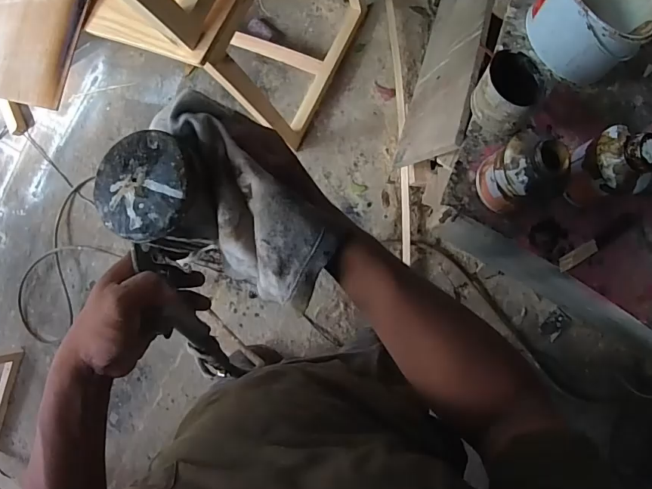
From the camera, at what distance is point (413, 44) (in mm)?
1375

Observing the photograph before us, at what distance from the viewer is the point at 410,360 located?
1.274 feet

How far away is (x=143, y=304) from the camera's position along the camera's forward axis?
14.07 inches

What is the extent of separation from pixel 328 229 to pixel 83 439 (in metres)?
0.272

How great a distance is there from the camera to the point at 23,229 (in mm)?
1519

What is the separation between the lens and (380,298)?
0.378 m

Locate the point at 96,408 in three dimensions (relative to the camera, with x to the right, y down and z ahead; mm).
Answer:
(-197, 144, 351)

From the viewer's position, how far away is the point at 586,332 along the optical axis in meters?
1.430

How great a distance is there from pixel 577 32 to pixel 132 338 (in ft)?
2.331

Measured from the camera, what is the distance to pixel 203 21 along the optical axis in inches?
27.01

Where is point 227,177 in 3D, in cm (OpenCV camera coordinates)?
(-6.9, -4.8, 32.3)

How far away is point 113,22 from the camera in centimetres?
74.9

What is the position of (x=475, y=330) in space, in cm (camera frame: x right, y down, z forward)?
(12.7, 6.8, 37.1)

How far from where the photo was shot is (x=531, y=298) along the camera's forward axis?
142.8cm
